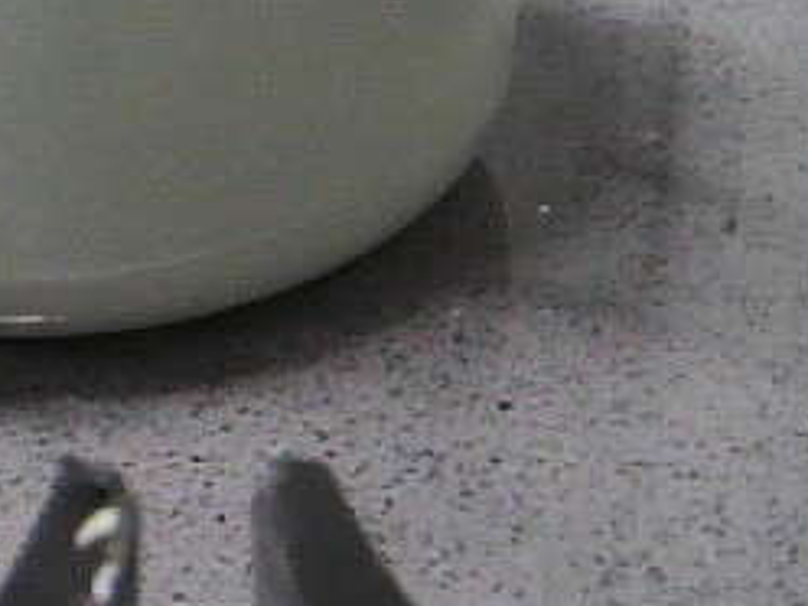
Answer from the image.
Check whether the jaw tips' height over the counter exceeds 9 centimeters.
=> yes
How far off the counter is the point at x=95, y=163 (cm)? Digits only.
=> 6.5
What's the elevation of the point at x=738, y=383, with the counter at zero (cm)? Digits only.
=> 0.0
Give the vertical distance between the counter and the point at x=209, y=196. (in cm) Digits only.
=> 5.2
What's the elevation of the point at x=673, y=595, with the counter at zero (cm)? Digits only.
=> 0.0
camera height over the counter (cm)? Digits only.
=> 24.6
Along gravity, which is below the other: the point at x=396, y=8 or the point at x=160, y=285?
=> point at x=160, y=285
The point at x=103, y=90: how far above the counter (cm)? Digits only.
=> 8.2
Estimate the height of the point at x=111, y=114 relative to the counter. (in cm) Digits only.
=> 7.6
